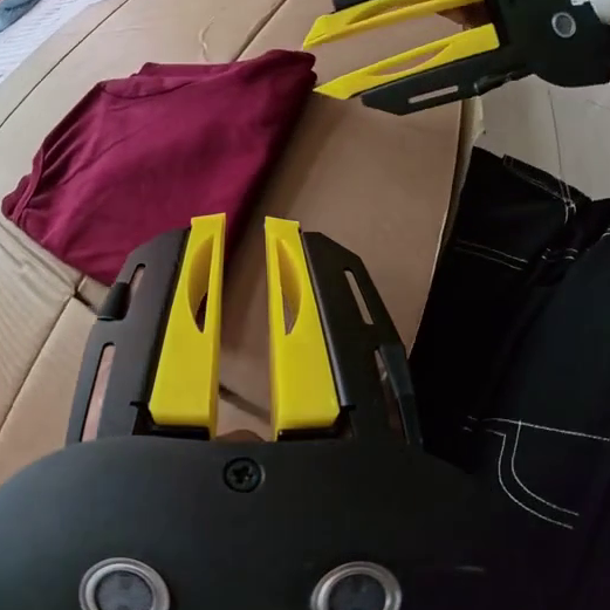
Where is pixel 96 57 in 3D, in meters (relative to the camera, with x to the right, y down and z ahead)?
(-0.407, -0.480, 0.441)

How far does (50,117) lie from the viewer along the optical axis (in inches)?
15.61

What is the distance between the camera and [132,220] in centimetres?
26.1

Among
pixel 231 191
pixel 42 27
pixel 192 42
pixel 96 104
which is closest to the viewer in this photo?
pixel 231 191

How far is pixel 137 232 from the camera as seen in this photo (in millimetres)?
258

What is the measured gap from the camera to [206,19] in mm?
409

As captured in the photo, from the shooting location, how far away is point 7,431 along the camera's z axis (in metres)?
0.237

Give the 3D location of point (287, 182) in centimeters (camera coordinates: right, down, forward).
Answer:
(-1.4, -10.8, 28.0)

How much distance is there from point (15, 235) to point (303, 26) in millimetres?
502

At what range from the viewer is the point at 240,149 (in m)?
0.272

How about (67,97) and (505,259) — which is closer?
(505,259)

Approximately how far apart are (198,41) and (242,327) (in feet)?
1.504

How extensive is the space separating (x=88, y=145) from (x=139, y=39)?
13.65 inches

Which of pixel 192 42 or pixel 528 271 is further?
pixel 192 42

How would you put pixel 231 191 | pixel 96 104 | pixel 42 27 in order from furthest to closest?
pixel 42 27
pixel 96 104
pixel 231 191

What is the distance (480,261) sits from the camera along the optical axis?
273 millimetres

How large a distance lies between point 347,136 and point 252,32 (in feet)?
0.907

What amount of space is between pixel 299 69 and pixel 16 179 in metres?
0.458

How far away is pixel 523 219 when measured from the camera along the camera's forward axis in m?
0.275

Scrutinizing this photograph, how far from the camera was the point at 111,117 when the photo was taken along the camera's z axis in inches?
11.92

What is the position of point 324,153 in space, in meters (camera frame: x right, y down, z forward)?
(0.022, -0.136, 0.284)

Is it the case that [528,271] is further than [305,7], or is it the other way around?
[305,7]

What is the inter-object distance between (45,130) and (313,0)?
1.684 ft
